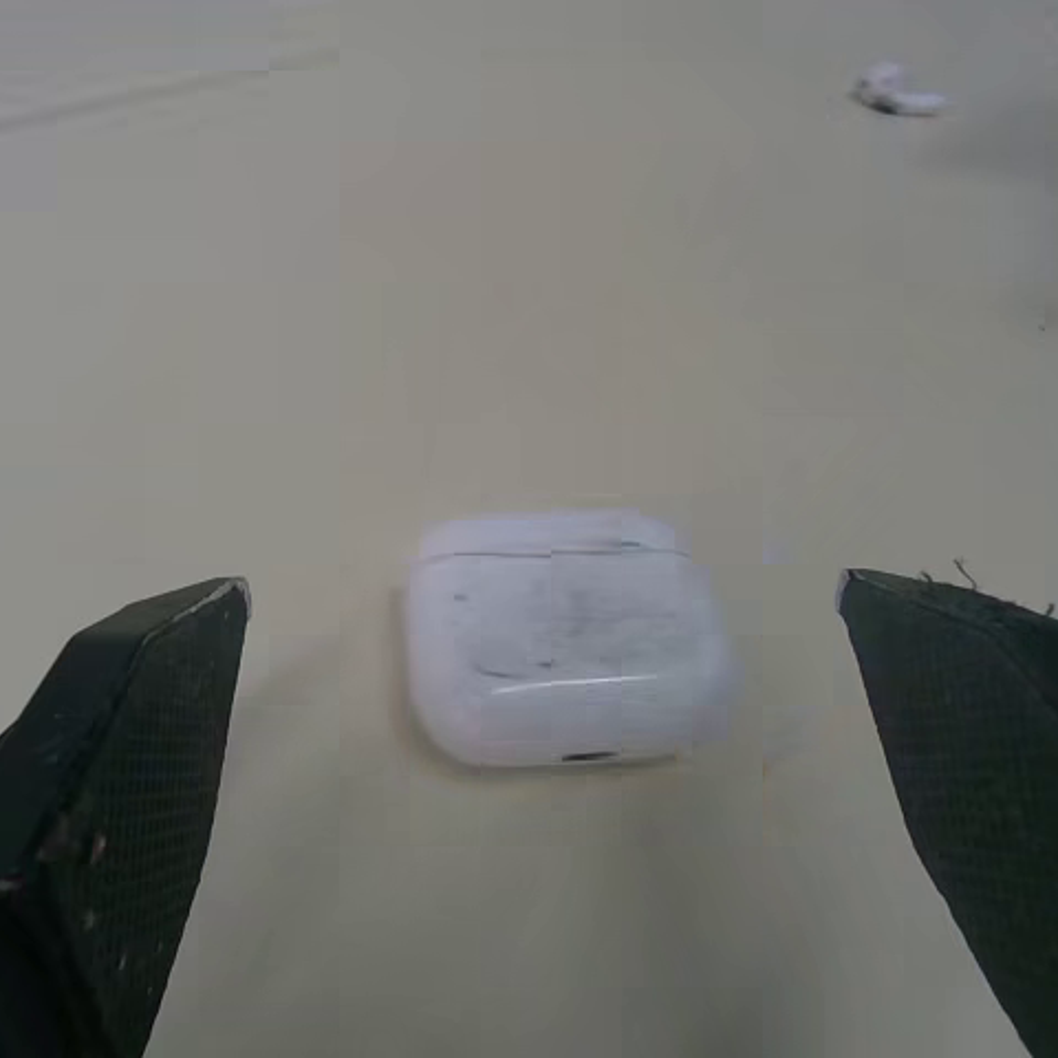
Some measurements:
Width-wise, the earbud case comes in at 5.0 cm.
